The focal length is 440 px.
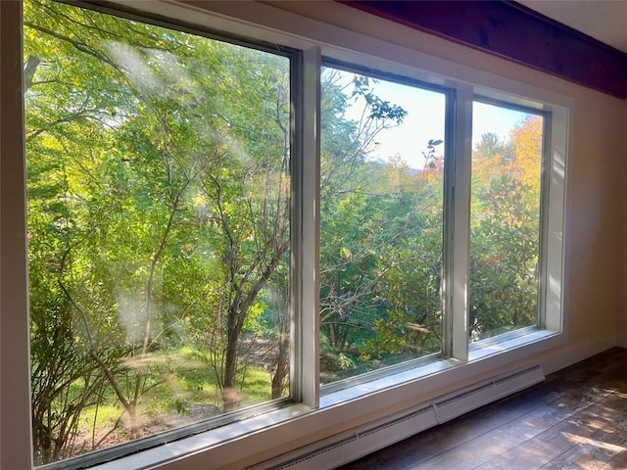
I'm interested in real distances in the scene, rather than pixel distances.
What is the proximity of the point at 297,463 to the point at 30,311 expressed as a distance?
122 centimetres

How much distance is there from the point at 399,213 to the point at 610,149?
2460mm

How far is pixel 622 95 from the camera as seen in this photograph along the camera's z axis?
3752 mm

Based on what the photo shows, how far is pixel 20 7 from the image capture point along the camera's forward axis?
1.33 meters

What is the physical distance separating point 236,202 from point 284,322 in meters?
0.62

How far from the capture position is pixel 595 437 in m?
2.31

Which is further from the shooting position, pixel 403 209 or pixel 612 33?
pixel 612 33

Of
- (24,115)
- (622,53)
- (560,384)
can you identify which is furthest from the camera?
(622,53)

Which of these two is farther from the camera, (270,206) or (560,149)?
(560,149)

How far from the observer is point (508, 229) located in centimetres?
317

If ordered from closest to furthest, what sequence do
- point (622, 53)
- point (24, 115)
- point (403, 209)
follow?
1. point (24, 115)
2. point (403, 209)
3. point (622, 53)

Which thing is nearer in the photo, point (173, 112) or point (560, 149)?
point (173, 112)

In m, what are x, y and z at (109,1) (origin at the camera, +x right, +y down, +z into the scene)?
(-0.73, -0.84, 1.57)

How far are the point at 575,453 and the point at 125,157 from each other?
2.47 m

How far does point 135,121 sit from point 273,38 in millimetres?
688

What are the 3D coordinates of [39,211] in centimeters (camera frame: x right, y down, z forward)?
(-93, -8, 148)

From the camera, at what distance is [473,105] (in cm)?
284

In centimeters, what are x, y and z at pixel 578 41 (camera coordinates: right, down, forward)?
(195, -142, 321)

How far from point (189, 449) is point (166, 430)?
0.49ft

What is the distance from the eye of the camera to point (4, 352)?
4.35ft

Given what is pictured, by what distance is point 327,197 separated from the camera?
216 centimetres

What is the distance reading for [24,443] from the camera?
1373mm

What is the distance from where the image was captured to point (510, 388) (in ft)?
9.38
